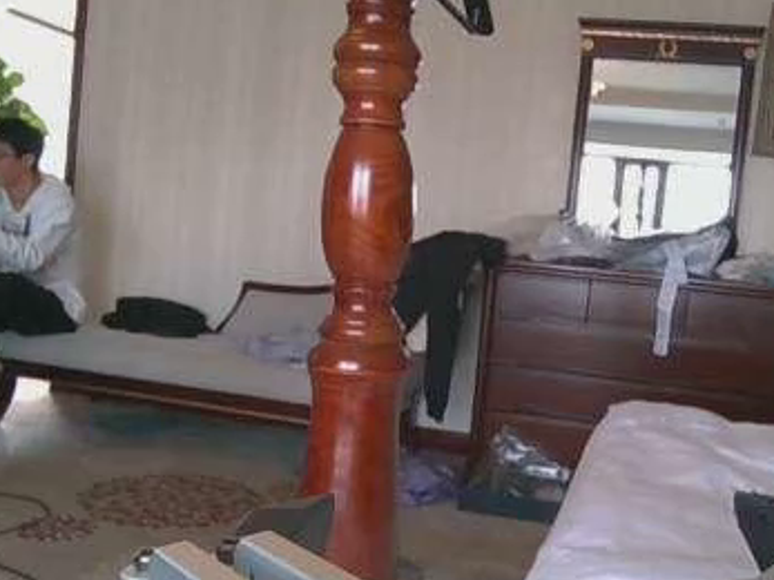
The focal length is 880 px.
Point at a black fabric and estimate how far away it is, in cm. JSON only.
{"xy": [161, 317], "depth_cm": 390.9}
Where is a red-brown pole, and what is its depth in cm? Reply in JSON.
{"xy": [360, 362], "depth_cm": 74.7}
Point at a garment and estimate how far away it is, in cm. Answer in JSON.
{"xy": [27, 242], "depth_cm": 347.4}
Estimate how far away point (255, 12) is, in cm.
403.3
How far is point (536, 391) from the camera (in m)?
3.367
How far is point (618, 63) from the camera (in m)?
3.668
